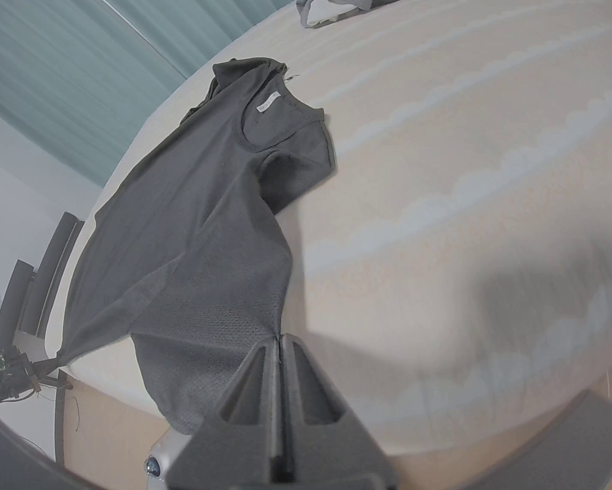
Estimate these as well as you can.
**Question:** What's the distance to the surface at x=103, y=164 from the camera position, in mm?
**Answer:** 1598

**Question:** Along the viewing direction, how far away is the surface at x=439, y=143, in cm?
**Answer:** 11.0

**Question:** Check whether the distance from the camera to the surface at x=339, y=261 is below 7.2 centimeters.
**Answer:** No

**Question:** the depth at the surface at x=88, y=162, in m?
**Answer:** 1.509

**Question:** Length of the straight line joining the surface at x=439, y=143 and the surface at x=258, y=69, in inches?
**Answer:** 11.1

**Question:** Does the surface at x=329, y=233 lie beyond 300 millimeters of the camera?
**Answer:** No

